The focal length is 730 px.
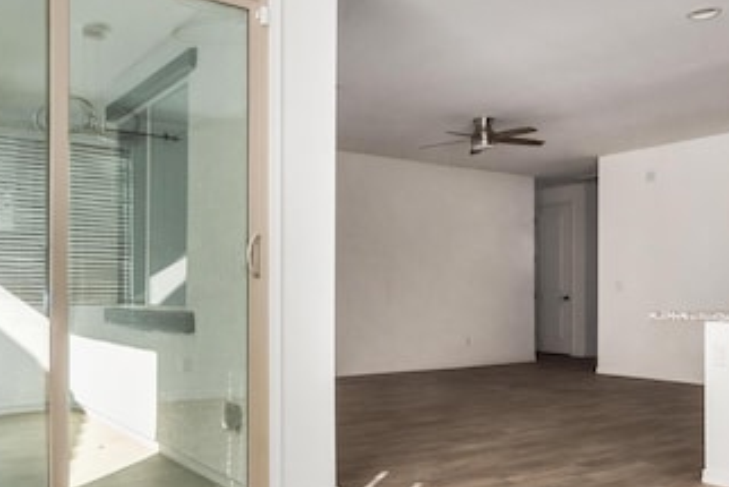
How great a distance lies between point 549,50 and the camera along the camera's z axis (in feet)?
16.8

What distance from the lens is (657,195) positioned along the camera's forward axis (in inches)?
327

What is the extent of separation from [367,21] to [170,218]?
208 centimetres

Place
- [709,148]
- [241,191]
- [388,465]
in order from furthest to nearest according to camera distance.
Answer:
[709,148] > [388,465] > [241,191]

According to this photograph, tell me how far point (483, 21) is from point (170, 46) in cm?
216

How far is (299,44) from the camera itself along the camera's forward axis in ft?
11.1

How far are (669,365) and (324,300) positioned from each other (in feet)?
19.6

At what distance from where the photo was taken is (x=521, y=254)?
33.4ft

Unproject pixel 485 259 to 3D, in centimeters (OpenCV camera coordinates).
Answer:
(158, 23, 974)

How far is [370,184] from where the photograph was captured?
8755mm

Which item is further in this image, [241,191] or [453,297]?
[453,297]

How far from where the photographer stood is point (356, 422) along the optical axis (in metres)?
5.52

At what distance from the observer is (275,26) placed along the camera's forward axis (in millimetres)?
3295

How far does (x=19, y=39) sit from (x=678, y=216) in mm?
7110

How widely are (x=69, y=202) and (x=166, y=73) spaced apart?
70 cm

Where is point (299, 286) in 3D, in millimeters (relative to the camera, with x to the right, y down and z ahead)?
(-299, 201, 3309)

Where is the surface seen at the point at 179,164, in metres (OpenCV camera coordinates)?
(-0.78, -0.33, 3.08)

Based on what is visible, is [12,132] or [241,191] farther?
[241,191]

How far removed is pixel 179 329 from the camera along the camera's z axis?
3.06 metres

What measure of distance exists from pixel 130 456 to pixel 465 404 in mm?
3996

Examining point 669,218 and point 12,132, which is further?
point 669,218

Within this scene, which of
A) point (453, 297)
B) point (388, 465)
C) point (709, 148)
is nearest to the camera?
point (388, 465)

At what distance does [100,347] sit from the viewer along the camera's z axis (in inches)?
111
